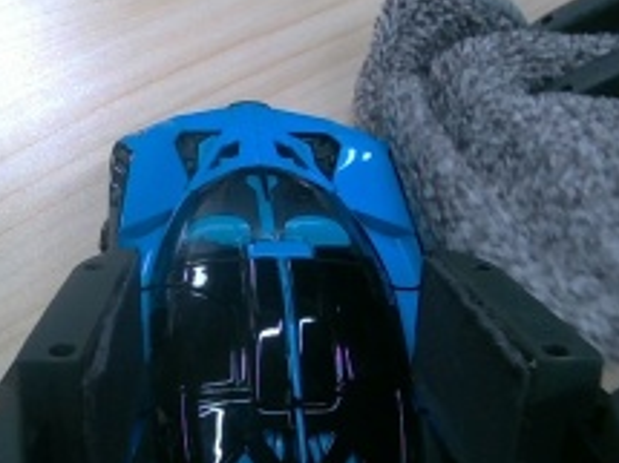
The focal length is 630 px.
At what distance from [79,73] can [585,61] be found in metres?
0.14

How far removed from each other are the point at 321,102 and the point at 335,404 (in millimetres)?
127

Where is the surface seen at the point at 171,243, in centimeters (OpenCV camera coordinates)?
(-2.3, 0.2, 10.3)

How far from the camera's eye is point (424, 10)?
0.564 ft

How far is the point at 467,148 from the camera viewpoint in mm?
144

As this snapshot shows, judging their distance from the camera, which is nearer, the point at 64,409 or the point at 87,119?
the point at 64,409

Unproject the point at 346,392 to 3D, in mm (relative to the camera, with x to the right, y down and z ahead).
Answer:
(5, 22, 85)

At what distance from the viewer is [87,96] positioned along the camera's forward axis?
178 mm

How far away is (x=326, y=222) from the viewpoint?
0.362 ft

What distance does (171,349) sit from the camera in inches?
3.42

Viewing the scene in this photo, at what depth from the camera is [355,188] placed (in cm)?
12.8

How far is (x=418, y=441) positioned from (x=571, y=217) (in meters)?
0.06

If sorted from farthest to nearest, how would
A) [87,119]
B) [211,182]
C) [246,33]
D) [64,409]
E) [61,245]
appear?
[246,33] → [87,119] → [61,245] → [211,182] → [64,409]

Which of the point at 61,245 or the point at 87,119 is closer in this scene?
the point at 61,245

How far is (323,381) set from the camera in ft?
0.28

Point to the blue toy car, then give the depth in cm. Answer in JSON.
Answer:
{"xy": [266, 346], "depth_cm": 8.6}

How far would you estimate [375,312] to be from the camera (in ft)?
0.31

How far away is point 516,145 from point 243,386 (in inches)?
3.33
